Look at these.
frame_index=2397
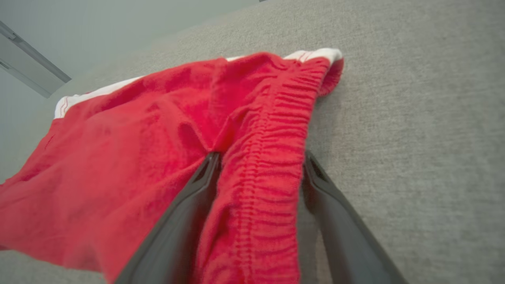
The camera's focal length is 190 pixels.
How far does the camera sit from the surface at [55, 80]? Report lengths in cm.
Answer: 86.7
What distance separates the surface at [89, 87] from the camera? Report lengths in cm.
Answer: 31.0
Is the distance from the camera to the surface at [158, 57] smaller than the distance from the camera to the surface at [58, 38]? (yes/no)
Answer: Yes.
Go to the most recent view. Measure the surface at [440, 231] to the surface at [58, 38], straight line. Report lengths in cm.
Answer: 114.6
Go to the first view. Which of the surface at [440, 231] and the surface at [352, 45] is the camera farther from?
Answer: surface at [352, 45]
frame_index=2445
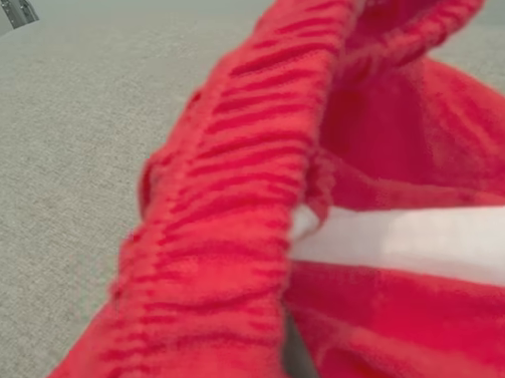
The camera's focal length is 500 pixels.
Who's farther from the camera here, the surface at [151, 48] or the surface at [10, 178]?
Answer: surface at [151, 48]
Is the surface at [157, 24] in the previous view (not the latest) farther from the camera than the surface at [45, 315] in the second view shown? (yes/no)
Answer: Yes.
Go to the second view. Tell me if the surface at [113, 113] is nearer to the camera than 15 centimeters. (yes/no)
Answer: No.
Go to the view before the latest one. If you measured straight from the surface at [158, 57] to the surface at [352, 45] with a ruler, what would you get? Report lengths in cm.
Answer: 23.2
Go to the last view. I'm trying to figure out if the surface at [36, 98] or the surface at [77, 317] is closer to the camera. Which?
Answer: surface at [77, 317]
